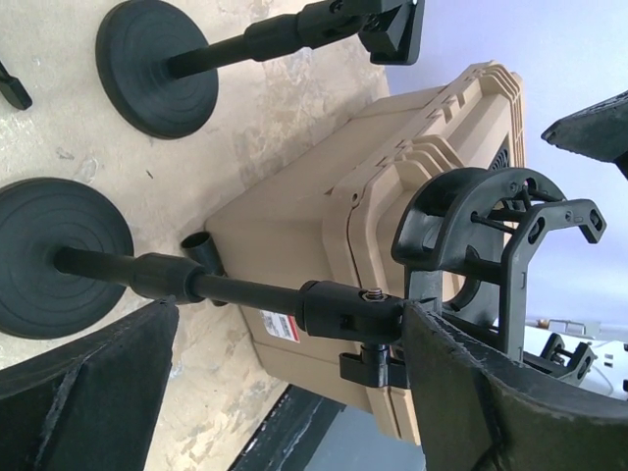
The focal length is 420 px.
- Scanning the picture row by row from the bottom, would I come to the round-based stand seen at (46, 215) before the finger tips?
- no
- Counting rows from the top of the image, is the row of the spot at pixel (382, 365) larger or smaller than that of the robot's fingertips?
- larger
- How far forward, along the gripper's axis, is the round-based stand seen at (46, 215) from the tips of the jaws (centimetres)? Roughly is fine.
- 11 centimetres
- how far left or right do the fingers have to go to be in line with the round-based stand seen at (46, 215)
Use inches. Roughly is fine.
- left: 7 inches
